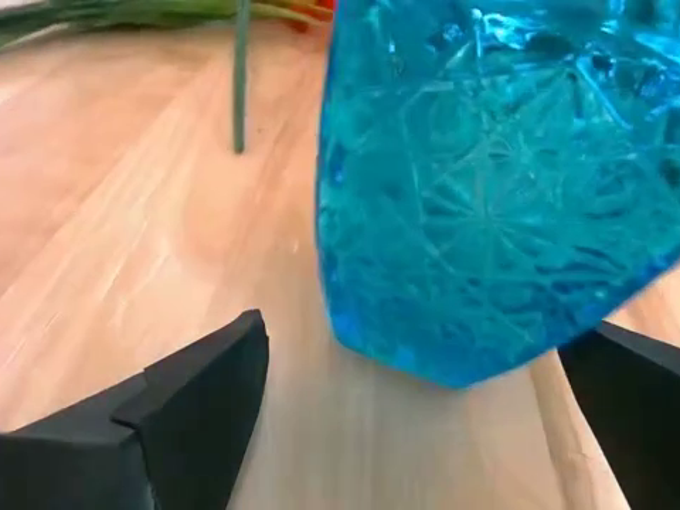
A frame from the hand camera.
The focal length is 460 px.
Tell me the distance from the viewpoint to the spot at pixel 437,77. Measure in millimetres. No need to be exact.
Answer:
approx. 64 mm
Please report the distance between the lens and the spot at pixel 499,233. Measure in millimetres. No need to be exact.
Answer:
approx. 73 mm
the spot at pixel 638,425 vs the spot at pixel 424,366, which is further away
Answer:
the spot at pixel 424,366
